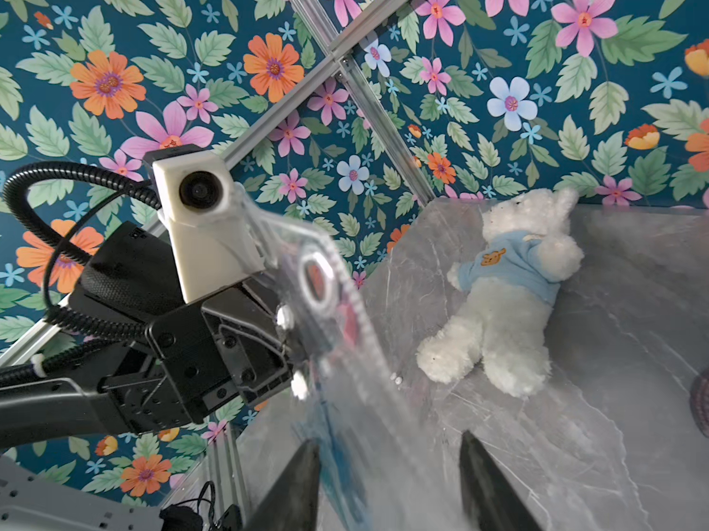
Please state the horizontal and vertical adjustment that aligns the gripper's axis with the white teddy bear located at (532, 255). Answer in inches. right by 7.3 inches and down by 2.9 inches
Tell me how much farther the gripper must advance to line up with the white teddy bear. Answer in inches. 12.1 inches
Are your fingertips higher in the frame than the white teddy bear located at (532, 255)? no
